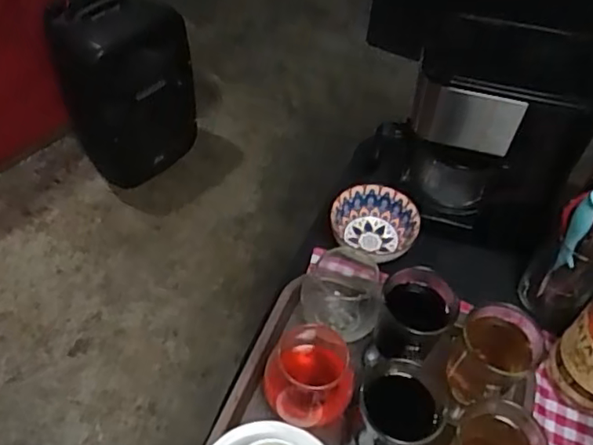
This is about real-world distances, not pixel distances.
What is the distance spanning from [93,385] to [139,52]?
30.93 inches

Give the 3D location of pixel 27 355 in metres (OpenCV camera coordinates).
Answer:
(-0.611, 0.301, 1.331)

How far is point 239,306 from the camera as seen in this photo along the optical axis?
4.719ft

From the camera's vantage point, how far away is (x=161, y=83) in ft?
4.802

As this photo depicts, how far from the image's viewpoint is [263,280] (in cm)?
147.7

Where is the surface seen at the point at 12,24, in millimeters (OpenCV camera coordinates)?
(-636, -444, 1317)

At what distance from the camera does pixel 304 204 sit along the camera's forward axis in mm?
1620

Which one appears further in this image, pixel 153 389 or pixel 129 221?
pixel 129 221

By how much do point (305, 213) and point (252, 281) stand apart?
25.0cm

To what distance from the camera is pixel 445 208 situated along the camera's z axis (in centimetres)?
76.2

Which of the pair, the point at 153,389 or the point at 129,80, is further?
the point at 129,80

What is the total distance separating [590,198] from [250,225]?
112.4cm

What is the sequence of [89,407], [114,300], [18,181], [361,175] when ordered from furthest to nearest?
[18,181] → [114,300] → [89,407] → [361,175]

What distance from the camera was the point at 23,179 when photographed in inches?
63.78

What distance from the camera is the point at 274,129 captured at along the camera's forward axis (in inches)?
70.08

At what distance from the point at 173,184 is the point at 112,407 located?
26.00 inches

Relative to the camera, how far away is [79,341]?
136.5cm

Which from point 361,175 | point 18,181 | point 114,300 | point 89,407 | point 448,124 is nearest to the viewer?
point 448,124

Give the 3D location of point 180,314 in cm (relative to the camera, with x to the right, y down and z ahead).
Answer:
(-28.4, 22.5, 143.4)

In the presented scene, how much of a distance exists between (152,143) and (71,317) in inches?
19.77

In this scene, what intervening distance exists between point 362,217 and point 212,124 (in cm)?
114.9

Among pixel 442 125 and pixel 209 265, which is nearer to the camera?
pixel 442 125

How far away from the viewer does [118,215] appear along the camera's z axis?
1588mm
